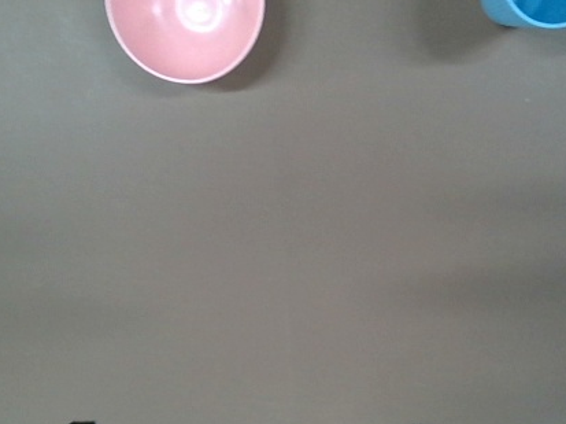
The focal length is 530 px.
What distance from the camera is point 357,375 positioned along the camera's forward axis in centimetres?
57.7

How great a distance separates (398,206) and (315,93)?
13.7cm

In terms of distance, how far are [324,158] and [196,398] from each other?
1.019 ft

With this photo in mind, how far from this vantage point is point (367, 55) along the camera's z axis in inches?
19.80

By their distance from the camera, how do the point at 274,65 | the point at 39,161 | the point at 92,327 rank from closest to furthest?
1. the point at 274,65
2. the point at 39,161
3. the point at 92,327

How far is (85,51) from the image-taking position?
0.524 m

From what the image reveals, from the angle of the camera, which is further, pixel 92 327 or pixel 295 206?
pixel 92 327

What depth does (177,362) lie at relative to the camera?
59.2cm

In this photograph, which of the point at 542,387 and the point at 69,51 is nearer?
the point at 69,51

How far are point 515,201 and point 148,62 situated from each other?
371 mm

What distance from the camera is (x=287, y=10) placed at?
0.501 m

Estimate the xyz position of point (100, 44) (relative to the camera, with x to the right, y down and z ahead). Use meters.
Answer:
(-0.175, -0.160, 0.522)

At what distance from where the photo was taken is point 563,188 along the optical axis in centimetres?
51.3

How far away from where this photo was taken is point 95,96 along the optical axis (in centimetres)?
53.3

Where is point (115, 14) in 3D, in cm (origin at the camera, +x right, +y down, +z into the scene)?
(-14.4, -16.9, 46.8)

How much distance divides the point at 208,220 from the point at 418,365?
27.6cm

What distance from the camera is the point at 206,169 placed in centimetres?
54.0

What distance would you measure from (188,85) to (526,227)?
362 mm

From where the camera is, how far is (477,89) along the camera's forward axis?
0.501m

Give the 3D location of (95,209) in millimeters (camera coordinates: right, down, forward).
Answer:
(-196, -2, 558)

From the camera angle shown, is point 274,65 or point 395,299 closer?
point 274,65

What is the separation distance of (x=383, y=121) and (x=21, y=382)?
0.506 metres

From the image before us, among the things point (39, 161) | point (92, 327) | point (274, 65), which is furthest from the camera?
point (92, 327)
